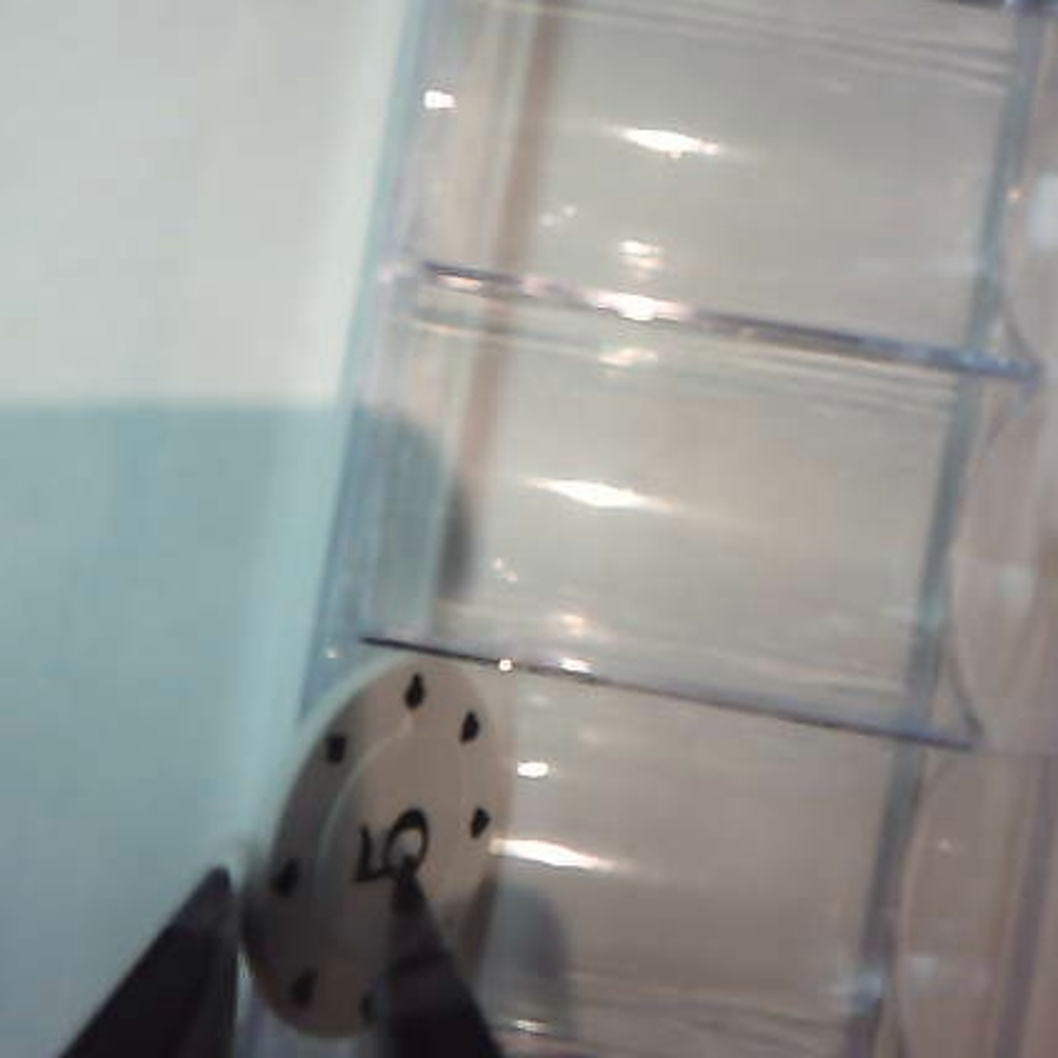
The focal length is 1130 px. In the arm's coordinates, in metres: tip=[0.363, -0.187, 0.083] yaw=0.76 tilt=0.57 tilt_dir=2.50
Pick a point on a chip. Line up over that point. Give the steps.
Chip: at (373, 874)
Where the gripper would land: (325, 884)
Offset right in the picture ≈ 0.004 m
Offset up in the picture ≈ -0.002 m
Picture right, in the arm's axes = (cos(yaw), sin(yaw)) = (cos(0.76), sin(0.76)) = (0.725, 0.689)
Picture up, in the arm's axes = (-sin(yaw), cos(yaw)) = (-0.689, 0.725)
Move = offset right × picture right + offset up × picture up = 0.004 × (0.725, 0.689) + (-0.002) × (-0.689, 0.725) = (0.004, 0.001) m
Target = tip + move = (0.363, -0.187) + (0.004, 0.001) = (0.367, -0.186) m
Length of the move = √(0.004² + 0.001²) = 0.004 m
Lined up before the move (within 0.02 m)? 0.004 < 0.02, so yes
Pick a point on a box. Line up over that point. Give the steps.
Box: at (721, 483)
Where the gripper would land: (325, 884)
Offset right in the picture ≈ 0.041 m
Offset up in the picture ≈ 0.039 m
Picture right, in the arm's axes = (cos(yaw), sin(yaw)) = (cos(0.76), sin(0.76)) = (0.725, 0.689)
Picture up, in the arm's axes = (-sin(yaw), cos(yaw)) = (-0.689, 0.725)
Move = offset right × picture right + offset up × picture up = 0.041 × (0.725, 0.689) + 0.039 × (-0.689, 0.725) = (0.003, 0.057) m
Target = tip + move = (0.363, -0.187) + (0.003, 0.057) = (0.366, -0.130) m
Length of the move = √(0.003² + 0.057²) = 0.057 m
Lined up before the move (within 0.02 m)? 0.057 ≥ 0.02, so no
